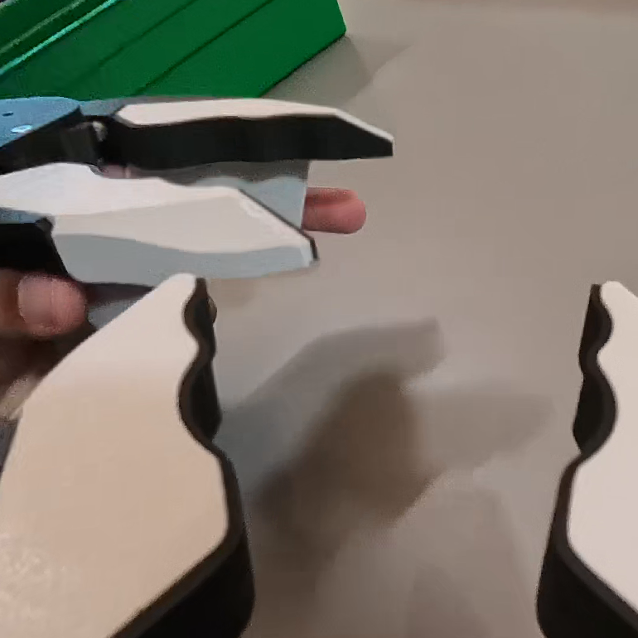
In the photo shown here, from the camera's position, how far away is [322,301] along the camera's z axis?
0.298 meters

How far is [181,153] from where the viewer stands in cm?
22.4

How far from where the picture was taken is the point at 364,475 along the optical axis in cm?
22.4

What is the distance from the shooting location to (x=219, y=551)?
0.074 metres

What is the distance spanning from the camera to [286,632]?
0.654 ft

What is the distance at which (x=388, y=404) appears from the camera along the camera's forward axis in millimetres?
240

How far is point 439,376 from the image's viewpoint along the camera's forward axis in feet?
0.780
